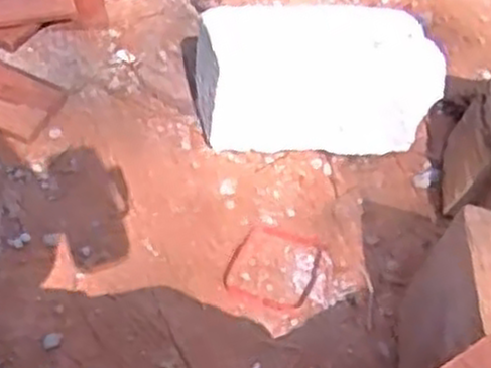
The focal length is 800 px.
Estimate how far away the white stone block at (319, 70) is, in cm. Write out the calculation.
Edges: (193, 77), (445, 82)
Physical size ≈ 22.5 cm
Size in pixels = √((445 - 193)² + (82 - 77)²) = 252 px
Distance from the camera = focal length · physical size / size in pixels = 800 · 22.5 / 252 = 71.4 cm
